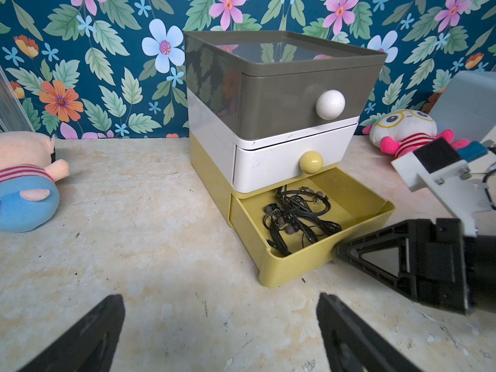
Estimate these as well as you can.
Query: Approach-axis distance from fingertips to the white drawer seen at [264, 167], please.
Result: 17.7 centimeters
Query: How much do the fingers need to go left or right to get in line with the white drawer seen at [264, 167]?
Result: right: 4.9 centimeters
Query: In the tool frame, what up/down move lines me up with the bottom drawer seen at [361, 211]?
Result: down: 8.6 centimeters
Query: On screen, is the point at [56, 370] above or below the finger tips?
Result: below
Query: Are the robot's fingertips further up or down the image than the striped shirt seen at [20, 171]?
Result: down
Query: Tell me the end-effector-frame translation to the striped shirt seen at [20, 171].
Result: left: 27.8 centimeters, down: 2.2 centimeters, forward: 20.0 centimeters
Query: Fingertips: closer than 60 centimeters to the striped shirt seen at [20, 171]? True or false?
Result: true
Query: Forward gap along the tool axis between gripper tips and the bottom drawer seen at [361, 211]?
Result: 20.5 centimeters
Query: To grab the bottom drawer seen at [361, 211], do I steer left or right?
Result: right
